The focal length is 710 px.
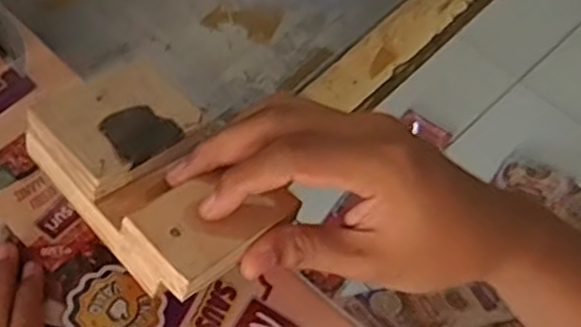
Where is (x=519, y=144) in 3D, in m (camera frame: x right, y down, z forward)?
(0.497, -0.042, 1.695)

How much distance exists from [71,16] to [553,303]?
34.6 cm

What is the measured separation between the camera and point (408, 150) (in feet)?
1.068

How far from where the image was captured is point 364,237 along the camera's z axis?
0.344m

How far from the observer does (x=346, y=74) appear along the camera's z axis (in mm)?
496

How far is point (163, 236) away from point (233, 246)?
0.033m

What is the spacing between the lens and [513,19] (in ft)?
6.309

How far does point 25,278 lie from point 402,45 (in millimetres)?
296

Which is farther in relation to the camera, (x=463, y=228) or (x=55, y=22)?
(x=55, y=22)

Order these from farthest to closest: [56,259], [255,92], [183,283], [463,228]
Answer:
[255,92]
[56,259]
[463,228]
[183,283]

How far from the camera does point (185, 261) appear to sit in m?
0.310

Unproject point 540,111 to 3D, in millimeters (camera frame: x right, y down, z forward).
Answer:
(537, -112, 1686)

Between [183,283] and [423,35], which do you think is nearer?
[183,283]

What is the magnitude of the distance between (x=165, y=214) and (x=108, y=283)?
8.9 cm

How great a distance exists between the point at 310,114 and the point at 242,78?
5.52 inches

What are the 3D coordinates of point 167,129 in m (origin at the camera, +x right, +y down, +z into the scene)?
(-0.062, -0.017, 0.356)

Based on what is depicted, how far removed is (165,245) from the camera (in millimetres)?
313

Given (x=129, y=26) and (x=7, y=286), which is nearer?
(x=7, y=286)

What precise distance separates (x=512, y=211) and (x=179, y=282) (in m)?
0.174

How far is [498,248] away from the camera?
0.352 m

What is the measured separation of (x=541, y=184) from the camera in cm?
151.8

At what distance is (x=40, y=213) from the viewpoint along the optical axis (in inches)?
15.96

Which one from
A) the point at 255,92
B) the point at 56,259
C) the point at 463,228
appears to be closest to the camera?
the point at 463,228
